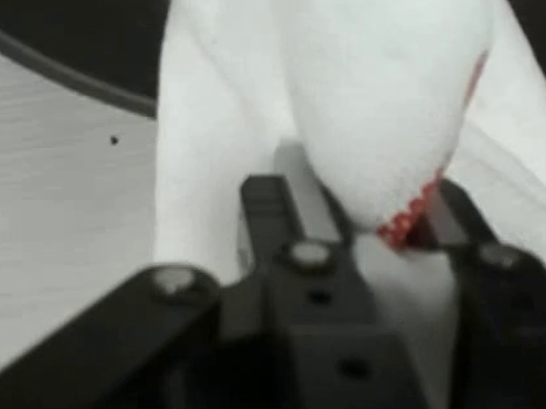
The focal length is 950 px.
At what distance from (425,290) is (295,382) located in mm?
40

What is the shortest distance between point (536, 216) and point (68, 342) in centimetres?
8.6

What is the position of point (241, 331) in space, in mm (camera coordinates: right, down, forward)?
(-4, 16, 124)

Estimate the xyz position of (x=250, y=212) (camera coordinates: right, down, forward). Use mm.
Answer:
(-4, 1, 148)

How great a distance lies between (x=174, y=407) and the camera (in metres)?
0.123

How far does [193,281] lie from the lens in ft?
0.401

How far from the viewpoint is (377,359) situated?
105 millimetres

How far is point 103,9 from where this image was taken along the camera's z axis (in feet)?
0.882

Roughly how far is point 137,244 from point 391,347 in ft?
0.873

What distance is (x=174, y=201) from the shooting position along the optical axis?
17.0 centimetres

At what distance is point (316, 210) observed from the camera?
0.149 meters

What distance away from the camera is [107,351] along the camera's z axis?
0.358 ft

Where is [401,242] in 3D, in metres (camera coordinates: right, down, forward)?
(0.019, 0.005, 0.146)

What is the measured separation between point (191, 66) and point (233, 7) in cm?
1.6

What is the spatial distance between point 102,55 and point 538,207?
0.137 metres

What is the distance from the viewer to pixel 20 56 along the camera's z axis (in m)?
0.250

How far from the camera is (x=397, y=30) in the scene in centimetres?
14.1
